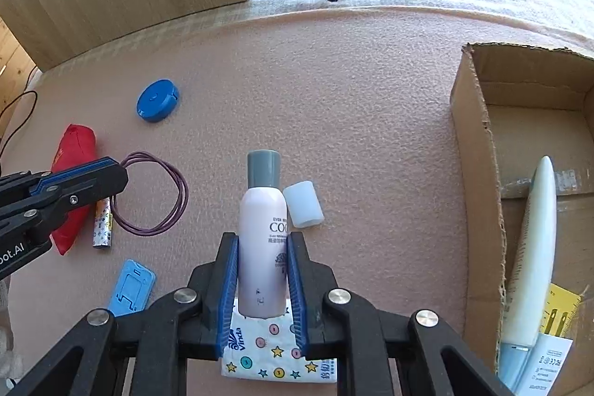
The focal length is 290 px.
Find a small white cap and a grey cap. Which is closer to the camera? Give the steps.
Small white cap: pixel (302, 204), depth ≈ 19.1 cm
Grey cap: pixel (264, 164), depth ≈ 12.6 cm
Compare the depths: 12.6 < 19.1
Closer: grey cap
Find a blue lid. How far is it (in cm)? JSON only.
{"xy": [157, 100], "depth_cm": 28.2}
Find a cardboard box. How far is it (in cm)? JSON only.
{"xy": [497, 102], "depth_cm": 16.8}
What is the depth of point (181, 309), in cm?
7.2
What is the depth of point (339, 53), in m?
0.246
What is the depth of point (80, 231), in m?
0.267
